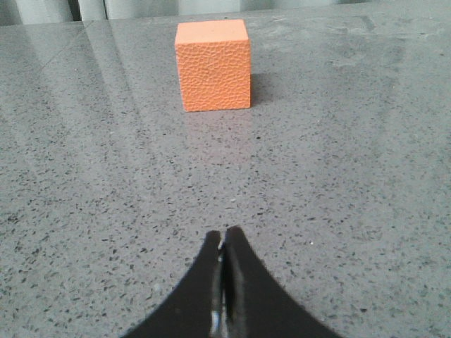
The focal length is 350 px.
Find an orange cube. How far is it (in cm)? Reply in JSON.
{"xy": [213, 65], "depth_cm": 28.2}
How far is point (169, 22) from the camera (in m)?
0.564
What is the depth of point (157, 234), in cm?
19.0
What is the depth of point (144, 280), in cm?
16.7
